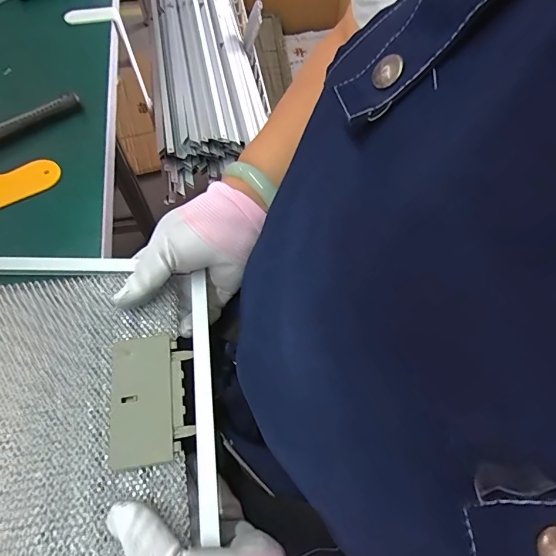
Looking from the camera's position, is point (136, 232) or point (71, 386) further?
point (136, 232)

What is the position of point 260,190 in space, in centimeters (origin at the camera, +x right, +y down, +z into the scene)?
(-1.4, -7.1, 32.1)

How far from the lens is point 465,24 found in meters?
0.14

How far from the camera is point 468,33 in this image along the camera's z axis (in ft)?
0.47

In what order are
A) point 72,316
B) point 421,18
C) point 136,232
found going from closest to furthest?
point 421,18
point 72,316
point 136,232

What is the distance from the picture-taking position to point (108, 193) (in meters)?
0.37

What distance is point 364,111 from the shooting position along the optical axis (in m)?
0.16

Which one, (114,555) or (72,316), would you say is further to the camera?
(72,316)

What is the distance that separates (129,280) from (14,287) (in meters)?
0.09

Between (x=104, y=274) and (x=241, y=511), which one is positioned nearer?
(x=241, y=511)

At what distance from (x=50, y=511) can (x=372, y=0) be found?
0.37 m

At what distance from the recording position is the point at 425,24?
6.08 inches

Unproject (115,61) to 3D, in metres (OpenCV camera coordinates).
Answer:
(-0.197, -0.262, 0.478)

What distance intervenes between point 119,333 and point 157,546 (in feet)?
0.47

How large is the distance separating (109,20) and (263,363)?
0.48m

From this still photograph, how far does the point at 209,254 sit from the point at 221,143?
0.32m

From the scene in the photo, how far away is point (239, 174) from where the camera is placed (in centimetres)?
31.7

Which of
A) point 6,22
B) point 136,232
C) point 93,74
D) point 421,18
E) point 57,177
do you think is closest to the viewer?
point 421,18

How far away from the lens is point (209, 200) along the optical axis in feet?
1.02

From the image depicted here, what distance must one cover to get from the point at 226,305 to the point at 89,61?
0.46 metres

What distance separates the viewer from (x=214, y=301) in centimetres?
34.4

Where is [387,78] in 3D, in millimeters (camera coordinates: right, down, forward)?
(46, -83, 164)

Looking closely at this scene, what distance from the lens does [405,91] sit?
0.16 m
